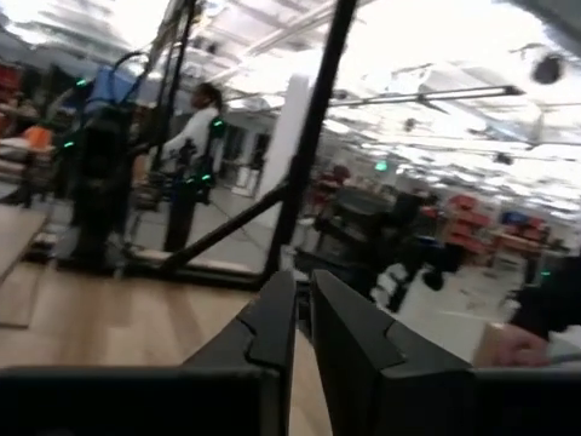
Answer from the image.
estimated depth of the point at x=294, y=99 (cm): 516
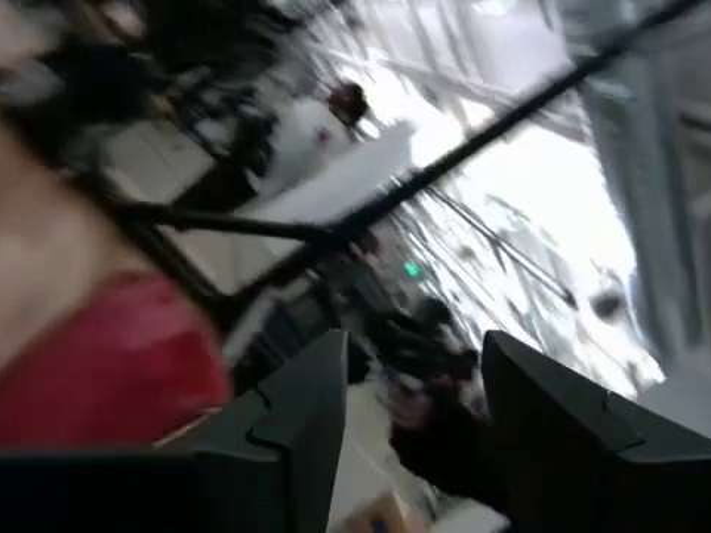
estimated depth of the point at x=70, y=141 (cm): 64
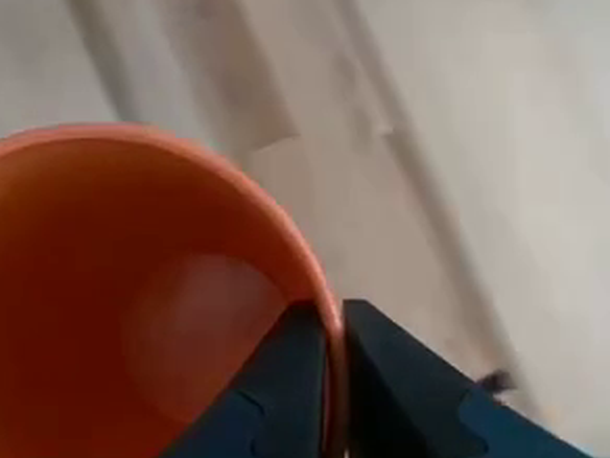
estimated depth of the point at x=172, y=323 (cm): 15
